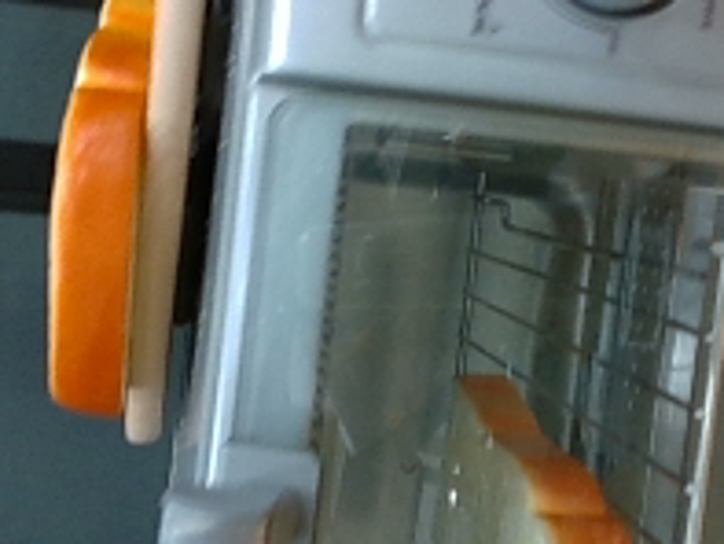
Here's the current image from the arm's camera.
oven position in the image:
369,38
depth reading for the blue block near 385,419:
blue block not visible
